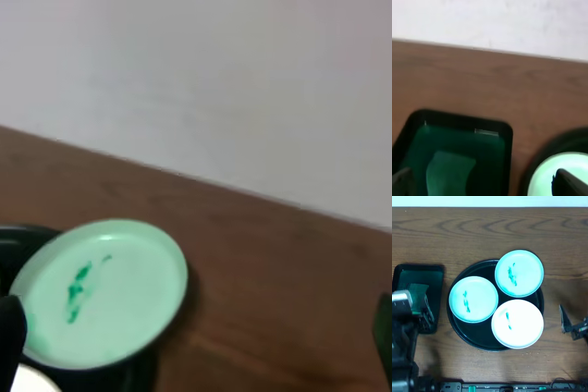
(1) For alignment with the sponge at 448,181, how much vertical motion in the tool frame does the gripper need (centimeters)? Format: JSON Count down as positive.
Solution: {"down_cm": 15.4}
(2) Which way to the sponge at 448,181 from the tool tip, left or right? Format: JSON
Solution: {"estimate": "left"}
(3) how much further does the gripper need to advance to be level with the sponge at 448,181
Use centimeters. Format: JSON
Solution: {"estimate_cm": 14.6}
